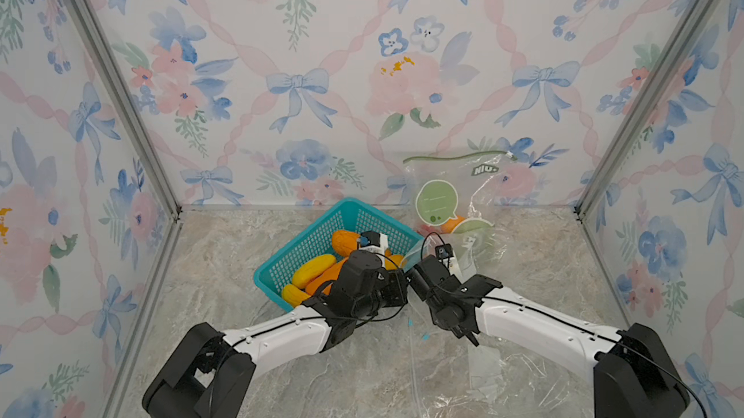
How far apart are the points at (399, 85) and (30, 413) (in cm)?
95.7
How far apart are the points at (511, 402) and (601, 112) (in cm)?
71.8
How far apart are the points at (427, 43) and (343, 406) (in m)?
0.78
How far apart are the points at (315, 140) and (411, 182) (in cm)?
29.7
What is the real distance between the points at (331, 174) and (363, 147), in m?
0.12
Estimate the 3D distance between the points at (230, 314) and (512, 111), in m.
0.83
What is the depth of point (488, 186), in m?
1.00
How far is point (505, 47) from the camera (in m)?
0.92
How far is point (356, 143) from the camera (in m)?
1.10
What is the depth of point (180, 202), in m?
1.26
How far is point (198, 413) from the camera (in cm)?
46.4
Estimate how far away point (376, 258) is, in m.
0.72
